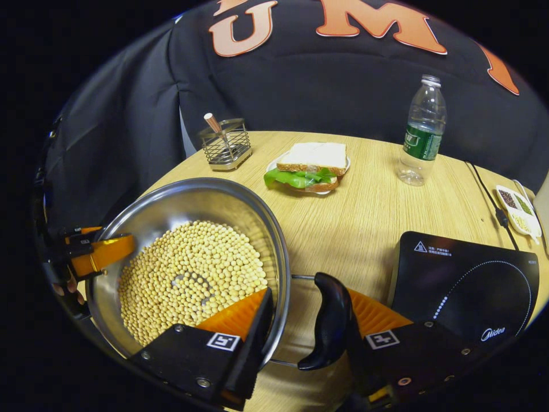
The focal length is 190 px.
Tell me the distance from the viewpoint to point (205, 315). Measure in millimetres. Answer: About 148 mm.
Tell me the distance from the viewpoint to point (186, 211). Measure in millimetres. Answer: About 238 mm.
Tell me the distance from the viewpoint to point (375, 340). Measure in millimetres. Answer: About 49 mm.
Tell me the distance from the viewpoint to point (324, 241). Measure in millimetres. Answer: About 211 mm.
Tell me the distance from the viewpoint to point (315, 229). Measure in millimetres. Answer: About 229 mm.
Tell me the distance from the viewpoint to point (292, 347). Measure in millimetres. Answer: About 124 mm.
